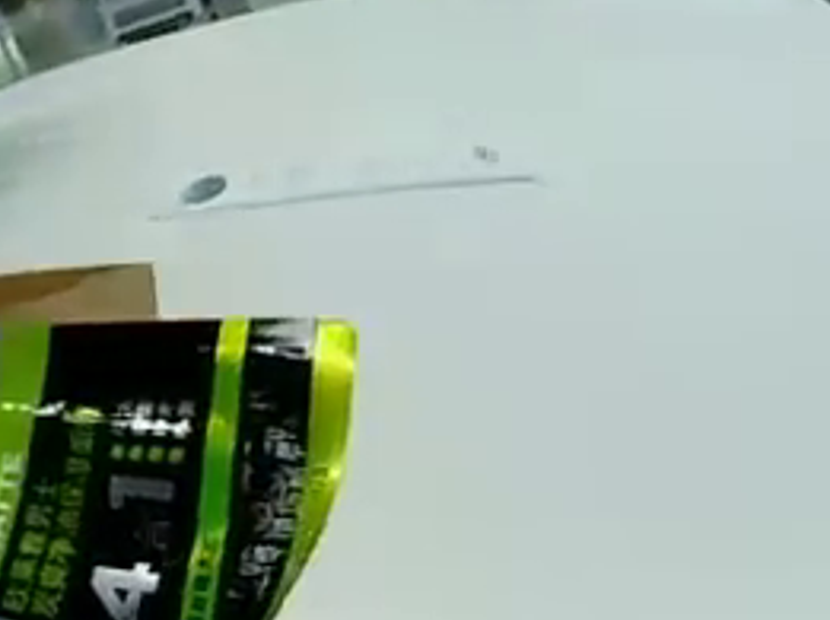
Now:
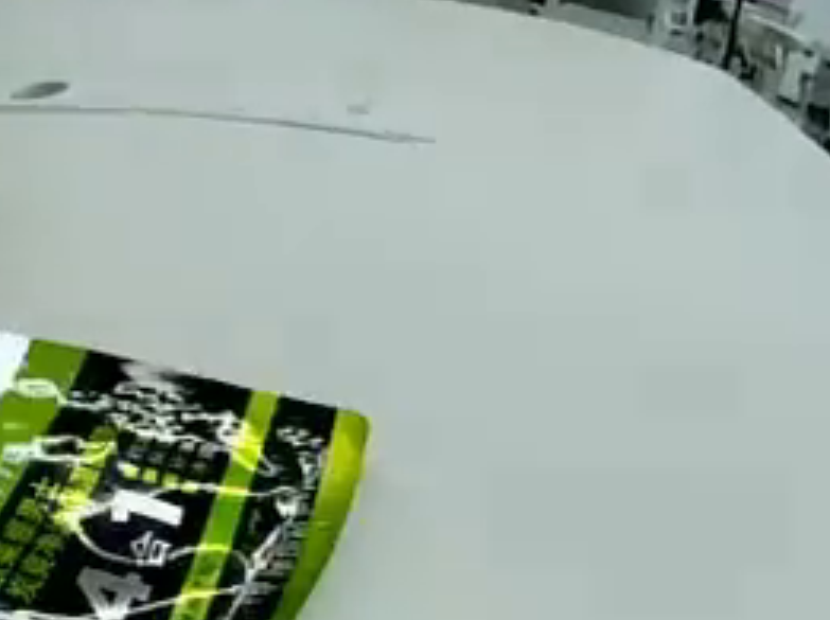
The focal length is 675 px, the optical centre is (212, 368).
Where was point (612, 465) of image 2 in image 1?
[719, 463]
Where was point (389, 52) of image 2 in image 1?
[480, 68]
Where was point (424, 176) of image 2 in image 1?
[548, 219]
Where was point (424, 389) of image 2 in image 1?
[584, 432]
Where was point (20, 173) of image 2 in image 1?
[222, 289]
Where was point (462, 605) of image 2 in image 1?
[628, 587]
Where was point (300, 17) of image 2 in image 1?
[384, 39]
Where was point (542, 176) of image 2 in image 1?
[641, 189]
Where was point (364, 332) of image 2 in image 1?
[535, 392]
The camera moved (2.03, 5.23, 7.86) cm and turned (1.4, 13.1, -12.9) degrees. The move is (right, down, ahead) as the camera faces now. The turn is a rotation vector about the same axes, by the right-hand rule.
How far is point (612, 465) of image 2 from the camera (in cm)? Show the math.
Match in image 1: (719, 463)
Lens distortion: too large to triangulate
Estimated depth ≈ 16.3 cm
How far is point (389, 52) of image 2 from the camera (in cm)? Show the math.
Match in image 1: (480, 68)
Lens distortion: too large to triangulate
Estimated depth ≈ 50.2 cm
